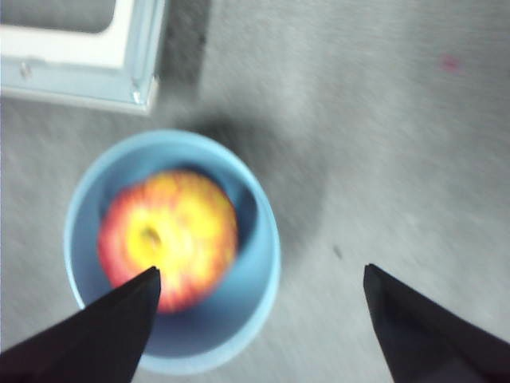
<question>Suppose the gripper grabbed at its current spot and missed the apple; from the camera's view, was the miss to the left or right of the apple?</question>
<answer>Right.</answer>
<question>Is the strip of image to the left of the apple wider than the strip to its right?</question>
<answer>No.</answer>
